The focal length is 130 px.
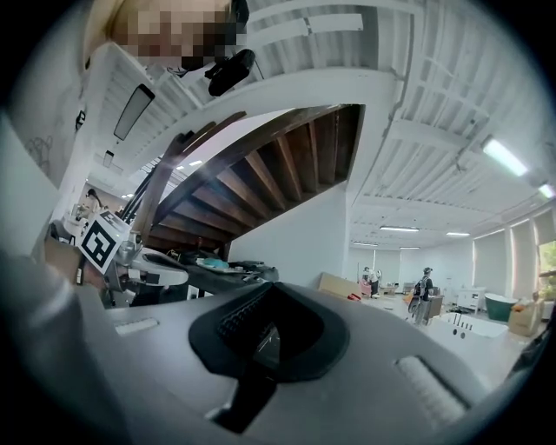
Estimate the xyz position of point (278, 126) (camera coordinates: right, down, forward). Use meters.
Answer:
(0.014, -0.648, 0.812)

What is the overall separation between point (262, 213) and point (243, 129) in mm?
1059

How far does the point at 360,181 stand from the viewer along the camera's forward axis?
1.54 metres

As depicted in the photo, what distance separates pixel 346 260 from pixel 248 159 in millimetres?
1842

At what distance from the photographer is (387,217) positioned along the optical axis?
280.9cm

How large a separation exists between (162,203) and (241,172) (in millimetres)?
830

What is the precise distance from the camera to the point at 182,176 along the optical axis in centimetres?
129.5

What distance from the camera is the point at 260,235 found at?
197.5 centimetres

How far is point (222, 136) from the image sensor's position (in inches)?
39.13

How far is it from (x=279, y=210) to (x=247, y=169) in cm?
98.2

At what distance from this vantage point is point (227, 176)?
3.399 feet

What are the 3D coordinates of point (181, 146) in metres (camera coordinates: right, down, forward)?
(-1.019, -0.773, 1.119)

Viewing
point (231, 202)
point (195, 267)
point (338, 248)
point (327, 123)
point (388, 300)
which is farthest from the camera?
point (388, 300)

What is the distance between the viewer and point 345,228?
1690 mm

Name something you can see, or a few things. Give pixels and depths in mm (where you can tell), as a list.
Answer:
- person (425, 294)
- staircase (278, 165): 1186 mm

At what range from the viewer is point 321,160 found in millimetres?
1376

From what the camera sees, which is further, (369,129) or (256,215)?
(256,215)

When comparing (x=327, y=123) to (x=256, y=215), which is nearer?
(x=327, y=123)
